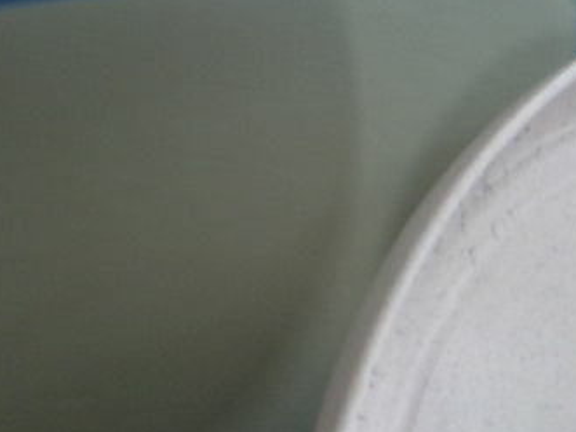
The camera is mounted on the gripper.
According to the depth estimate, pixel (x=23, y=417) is 9.6 inches from the camera.
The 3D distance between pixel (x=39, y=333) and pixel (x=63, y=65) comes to 3.2 inches.
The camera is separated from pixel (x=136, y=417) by 10.2 inches.
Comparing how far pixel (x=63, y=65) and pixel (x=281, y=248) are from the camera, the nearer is pixel (x=63, y=65).
